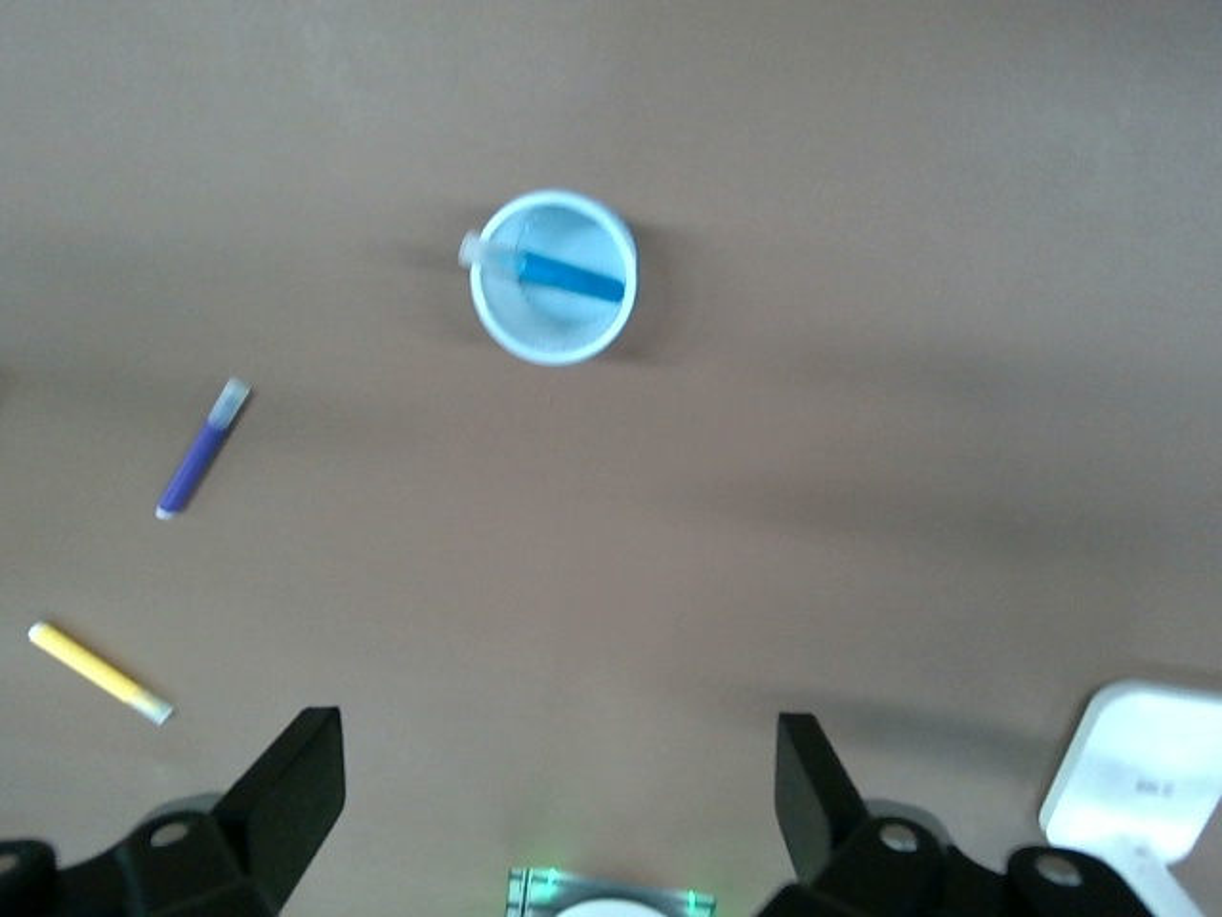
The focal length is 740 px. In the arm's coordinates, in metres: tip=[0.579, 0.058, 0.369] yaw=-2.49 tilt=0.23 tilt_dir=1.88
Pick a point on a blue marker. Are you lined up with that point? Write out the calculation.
Blue marker: pixel (568, 277)
Spot straight below the gripper: (635, 371)
Gap right in the picture ≈ -0.037 m
Gap up in the picture ≈ 0.069 m
Picture right, in the arm's axes = (cos(yaw), sin(yaw)) = (cos(-2.49), sin(-2.49)) = (-0.795, -0.606)
Picture up, in the arm's axes = (-sin(yaw), cos(yaw)) = (0.606, -0.795)
Move = gap right · picture right + gap up · picture up = -0.037 · (-0.795, -0.606) + 0.069 · (0.606, -0.795) = (0.071, -0.032) m
Goal = tip + move = (0.579, 0.058) + (0.071, -0.032) = (0.650, 0.026) m
Length of the move = √(0.071² + (-0.032)²) = 0.078 m
Lined up (within 0.02 m)? 0.078 ≥ 0.02, so no
